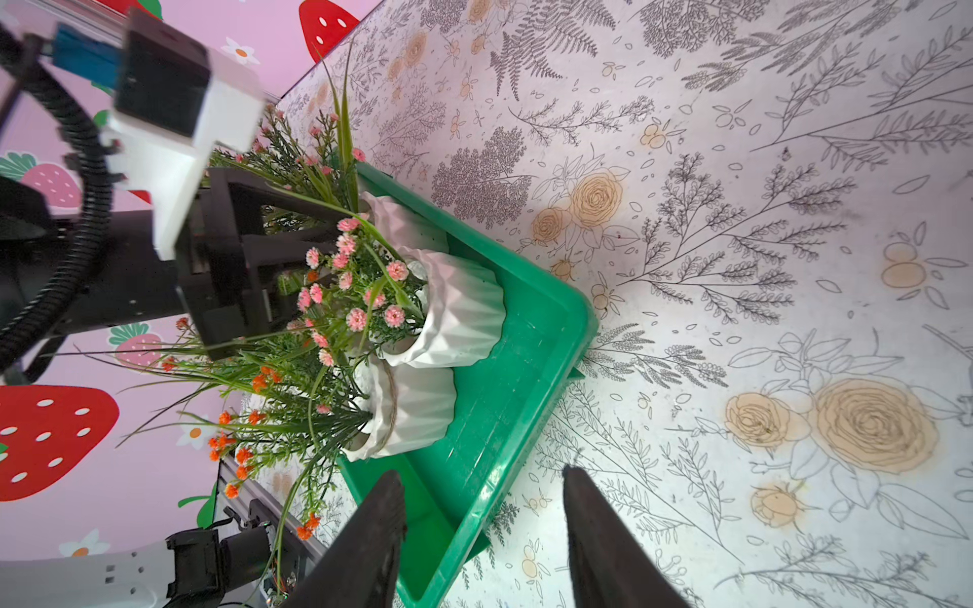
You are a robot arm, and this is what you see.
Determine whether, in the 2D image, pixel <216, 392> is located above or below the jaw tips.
Above

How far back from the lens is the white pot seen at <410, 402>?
Approx. 27.5 centimetres

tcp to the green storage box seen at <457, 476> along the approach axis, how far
Approx. 14.6 centimetres

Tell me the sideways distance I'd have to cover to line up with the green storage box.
2.2 centimetres to the left

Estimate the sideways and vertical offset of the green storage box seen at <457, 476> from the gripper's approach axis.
2.2 centimetres to the left and 18.3 centimetres down

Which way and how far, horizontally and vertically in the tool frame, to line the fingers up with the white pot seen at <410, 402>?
5.8 centimetres to the left and 10.5 centimetres down

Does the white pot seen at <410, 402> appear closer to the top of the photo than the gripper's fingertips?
Yes

